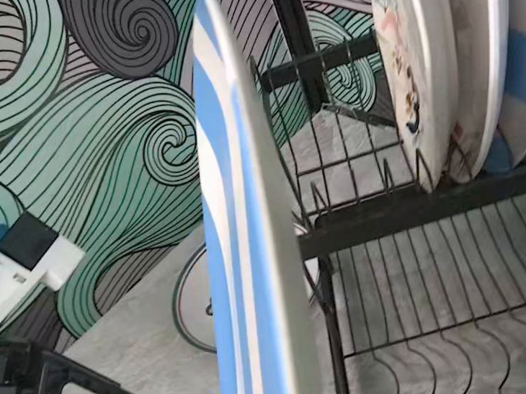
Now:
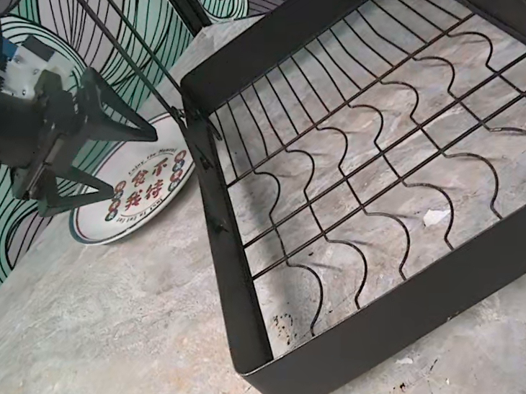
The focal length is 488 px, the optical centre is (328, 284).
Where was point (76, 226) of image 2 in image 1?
[177, 302]
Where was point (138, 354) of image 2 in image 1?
out of view
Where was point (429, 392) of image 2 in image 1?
out of view
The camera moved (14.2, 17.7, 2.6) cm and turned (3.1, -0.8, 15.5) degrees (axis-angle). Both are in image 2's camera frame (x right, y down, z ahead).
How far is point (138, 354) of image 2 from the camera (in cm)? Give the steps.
Match in image 1: out of view, so can't triangulate
Depth ≈ 43.3 cm
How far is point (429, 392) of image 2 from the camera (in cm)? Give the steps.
Match in image 1: out of view, so can't triangulate
Depth ≈ 29.3 cm
